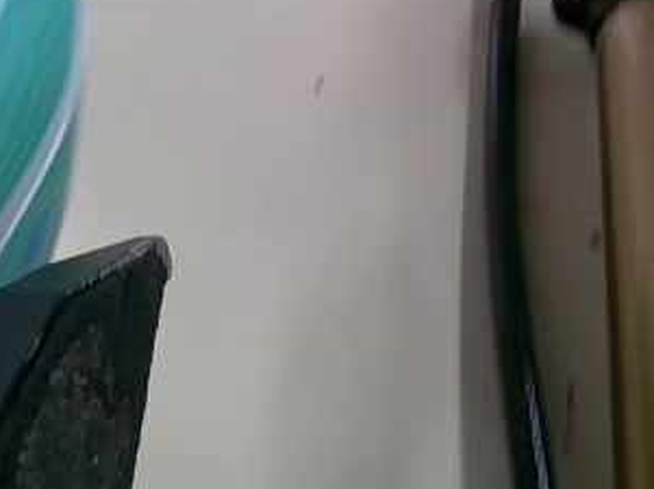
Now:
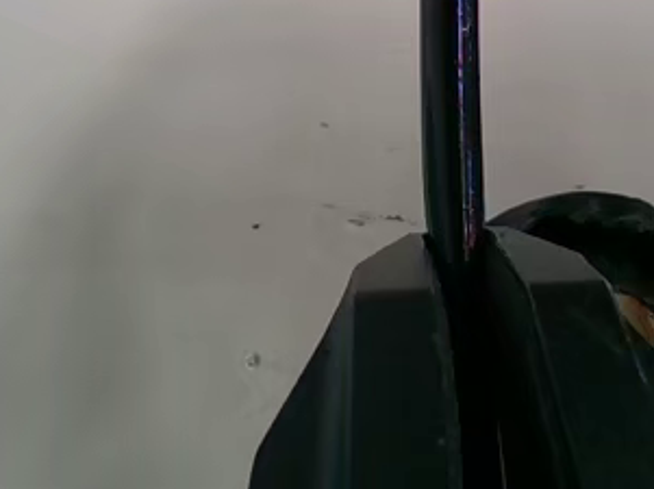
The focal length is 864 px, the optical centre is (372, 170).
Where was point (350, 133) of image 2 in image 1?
out of view
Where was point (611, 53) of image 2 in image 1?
out of view
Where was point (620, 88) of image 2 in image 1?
out of view
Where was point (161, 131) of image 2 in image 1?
out of view
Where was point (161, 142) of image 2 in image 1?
out of view
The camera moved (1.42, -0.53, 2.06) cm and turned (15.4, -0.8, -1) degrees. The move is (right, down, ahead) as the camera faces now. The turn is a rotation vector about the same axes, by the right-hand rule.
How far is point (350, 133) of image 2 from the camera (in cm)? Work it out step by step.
Same point in image 1: out of view, so can't triangulate
Depth: about 22.8 cm
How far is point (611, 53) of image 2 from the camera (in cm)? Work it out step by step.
Same point in image 1: out of view, so can't triangulate
Depth: about 26.0 cm
